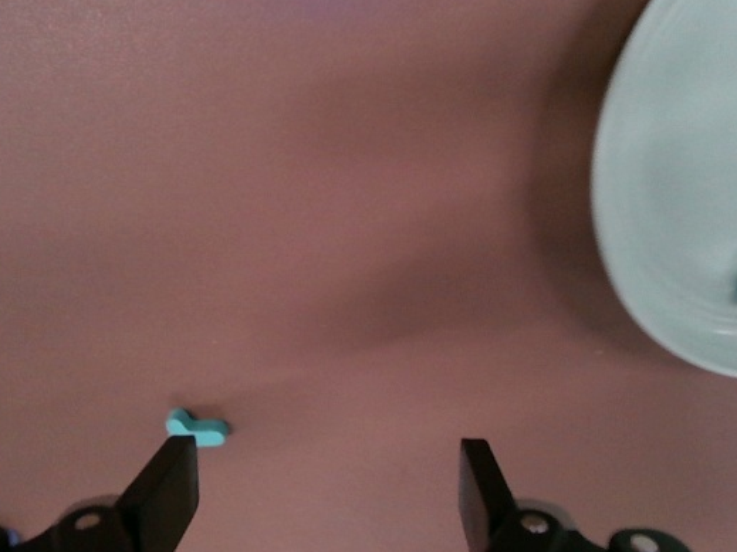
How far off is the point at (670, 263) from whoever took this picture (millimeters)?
around 225 millimeters
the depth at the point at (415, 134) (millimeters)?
around 207 millimeters
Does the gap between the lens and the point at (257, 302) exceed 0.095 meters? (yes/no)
yes
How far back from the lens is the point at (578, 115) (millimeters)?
around 205 millimeters
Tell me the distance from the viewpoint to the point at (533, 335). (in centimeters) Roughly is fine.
around 25 centimeters
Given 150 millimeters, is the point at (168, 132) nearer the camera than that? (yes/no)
no
